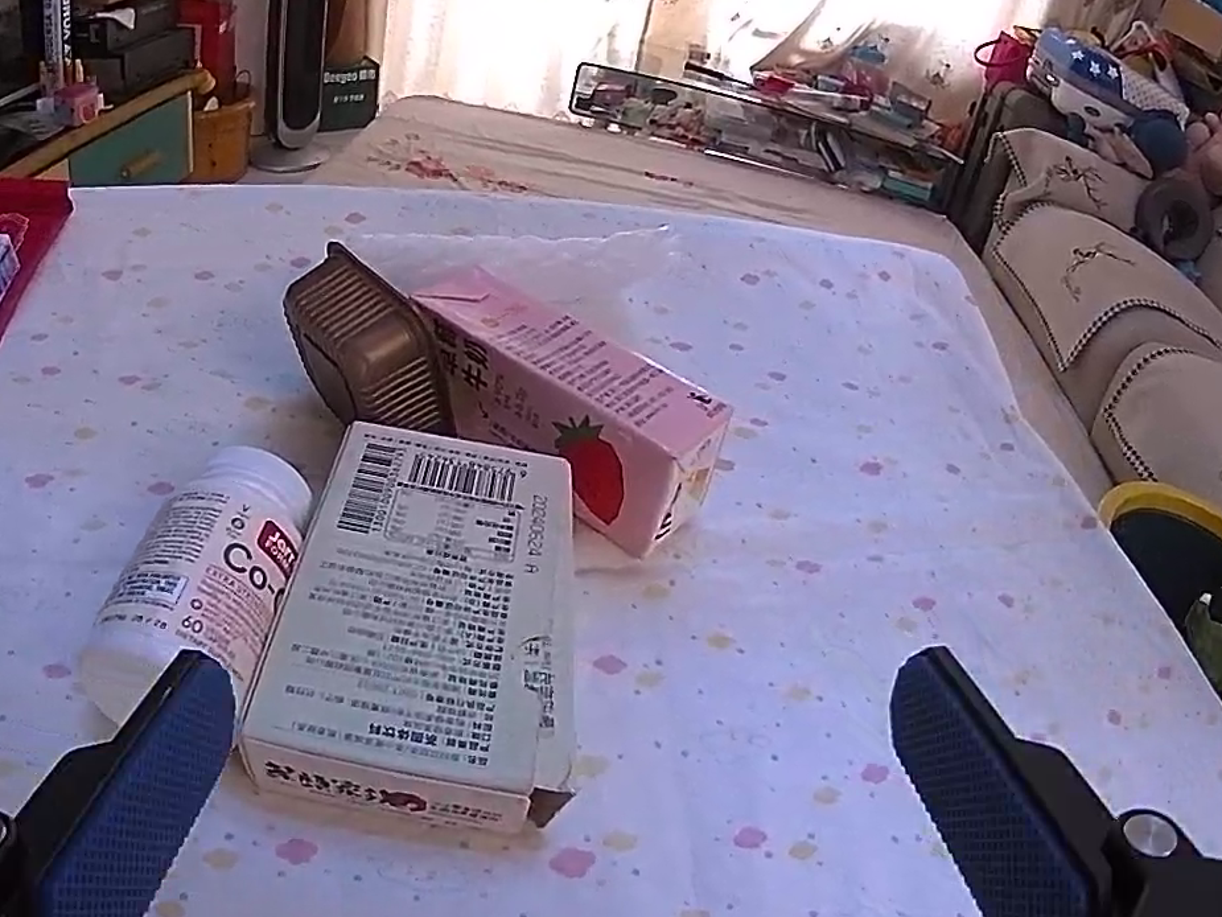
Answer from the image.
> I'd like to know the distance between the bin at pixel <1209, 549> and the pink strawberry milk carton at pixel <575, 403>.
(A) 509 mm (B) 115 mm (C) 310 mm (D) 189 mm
A
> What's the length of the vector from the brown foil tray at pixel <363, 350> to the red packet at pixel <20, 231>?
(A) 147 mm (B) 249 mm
B
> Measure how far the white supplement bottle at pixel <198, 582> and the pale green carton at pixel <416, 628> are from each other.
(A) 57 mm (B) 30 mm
A
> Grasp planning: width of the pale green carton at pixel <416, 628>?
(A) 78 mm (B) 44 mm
A
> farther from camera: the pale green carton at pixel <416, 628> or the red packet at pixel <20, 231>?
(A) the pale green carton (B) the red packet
B
